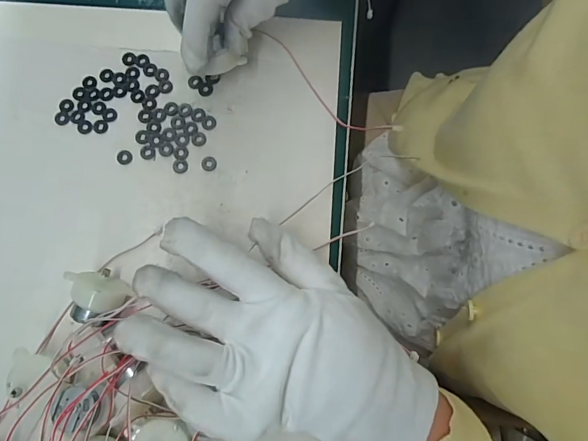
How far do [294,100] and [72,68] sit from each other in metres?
0.169

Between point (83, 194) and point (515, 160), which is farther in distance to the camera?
point (83, 194)

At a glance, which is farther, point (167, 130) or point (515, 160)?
point (167, 130)

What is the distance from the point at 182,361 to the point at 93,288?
79mm

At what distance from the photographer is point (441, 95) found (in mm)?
402

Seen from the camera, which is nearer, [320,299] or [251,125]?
[320,299]

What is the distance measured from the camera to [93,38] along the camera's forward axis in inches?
11.30

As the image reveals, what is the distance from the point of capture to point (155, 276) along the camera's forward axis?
21.1cm

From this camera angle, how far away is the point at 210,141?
277 mm

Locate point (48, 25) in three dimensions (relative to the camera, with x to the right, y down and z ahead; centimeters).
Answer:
(-19.2, -15.1, 28.6)

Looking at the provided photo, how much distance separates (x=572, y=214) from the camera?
0.657 ft

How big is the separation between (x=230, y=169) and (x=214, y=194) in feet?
0.069

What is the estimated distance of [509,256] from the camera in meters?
0.231

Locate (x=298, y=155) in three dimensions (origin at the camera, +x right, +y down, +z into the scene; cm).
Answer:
(0.2, -4.6, 27.8)

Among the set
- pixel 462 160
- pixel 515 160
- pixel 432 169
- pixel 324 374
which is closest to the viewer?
pixel 324 374

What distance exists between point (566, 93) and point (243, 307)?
194 millimetres

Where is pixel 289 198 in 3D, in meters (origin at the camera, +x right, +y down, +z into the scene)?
(-0.005, -0.015, 0.271)

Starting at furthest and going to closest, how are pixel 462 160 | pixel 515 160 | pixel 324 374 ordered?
pixel 462 160
pixel 515 160
pixel 324 374

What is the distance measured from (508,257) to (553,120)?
7.5 cm

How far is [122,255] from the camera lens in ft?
0.835

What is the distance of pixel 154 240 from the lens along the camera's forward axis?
0.258m

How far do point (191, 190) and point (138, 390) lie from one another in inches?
5.21

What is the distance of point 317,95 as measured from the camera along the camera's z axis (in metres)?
0.290
